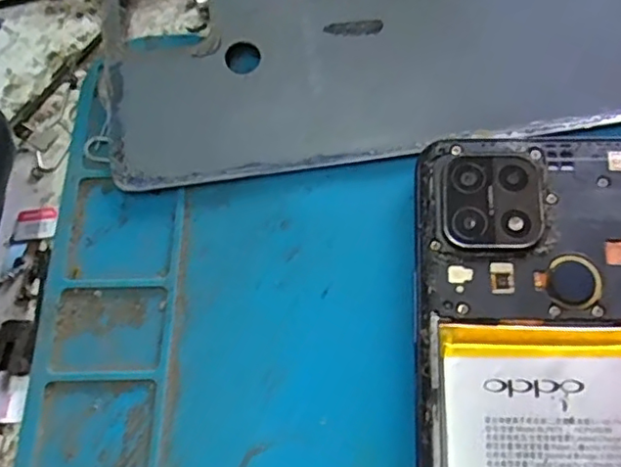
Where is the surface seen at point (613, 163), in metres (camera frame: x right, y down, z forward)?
(0.078, -0.018, 0.147)

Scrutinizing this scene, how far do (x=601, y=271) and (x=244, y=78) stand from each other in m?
0.110

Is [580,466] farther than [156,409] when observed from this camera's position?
No

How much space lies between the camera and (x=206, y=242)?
162mm

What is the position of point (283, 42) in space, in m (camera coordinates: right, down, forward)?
(-0.007, -0.055, 0.178)

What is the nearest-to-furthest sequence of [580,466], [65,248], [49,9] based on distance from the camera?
[580,466] → [65,248] → [49,9]

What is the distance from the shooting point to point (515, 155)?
5.96 inches

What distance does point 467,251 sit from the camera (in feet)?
0.470

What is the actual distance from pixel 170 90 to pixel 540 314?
11.8 cm

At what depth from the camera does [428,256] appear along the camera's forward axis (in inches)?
5.73

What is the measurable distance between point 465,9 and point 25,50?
13.4 centimetres

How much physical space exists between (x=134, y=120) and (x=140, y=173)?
16 millimetres

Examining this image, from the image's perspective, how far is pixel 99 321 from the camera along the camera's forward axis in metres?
0.158

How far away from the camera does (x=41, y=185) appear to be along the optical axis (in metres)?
0.176

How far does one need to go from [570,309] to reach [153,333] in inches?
4.03

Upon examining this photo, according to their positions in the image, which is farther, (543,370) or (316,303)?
(316,303)

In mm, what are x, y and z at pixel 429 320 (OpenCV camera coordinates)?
(28, 21, 139)

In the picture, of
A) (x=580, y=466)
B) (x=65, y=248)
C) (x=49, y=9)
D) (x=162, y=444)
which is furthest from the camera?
(x=49, y=9)

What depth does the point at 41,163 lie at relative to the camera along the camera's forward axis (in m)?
0.179

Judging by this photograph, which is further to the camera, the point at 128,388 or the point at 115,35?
the point at 115,35

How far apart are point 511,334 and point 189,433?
79 mm

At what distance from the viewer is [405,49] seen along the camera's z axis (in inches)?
6.83

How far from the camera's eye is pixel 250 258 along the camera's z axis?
0.520ft
